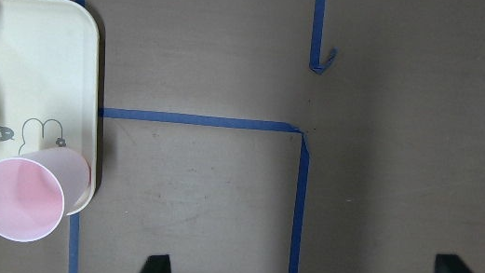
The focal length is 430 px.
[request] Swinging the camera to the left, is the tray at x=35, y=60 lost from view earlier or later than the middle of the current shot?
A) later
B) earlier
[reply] A)
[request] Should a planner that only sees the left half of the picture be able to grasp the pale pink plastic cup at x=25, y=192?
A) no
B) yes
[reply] B)
